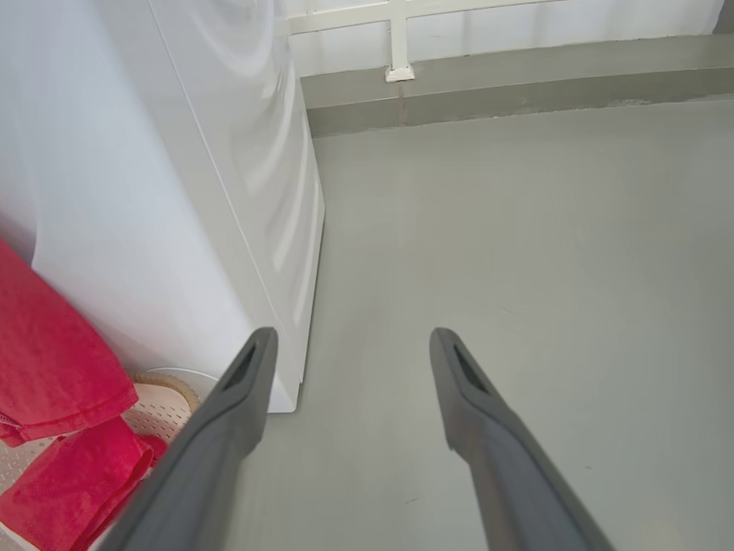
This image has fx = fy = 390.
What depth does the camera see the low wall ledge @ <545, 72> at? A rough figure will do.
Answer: 40 inches
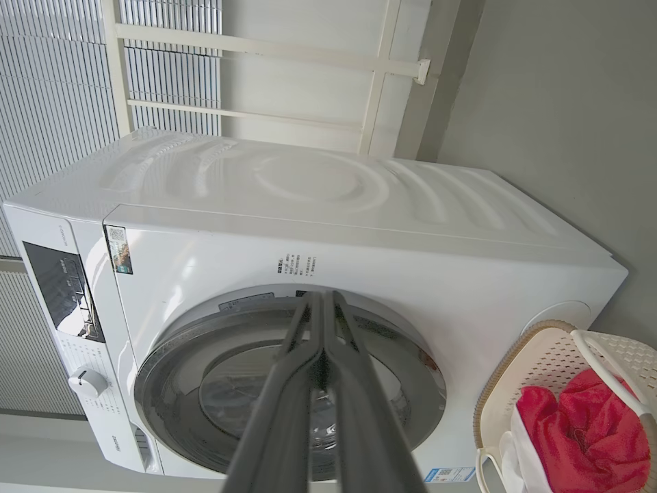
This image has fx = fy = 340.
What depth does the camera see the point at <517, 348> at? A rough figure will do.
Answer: 20 inches
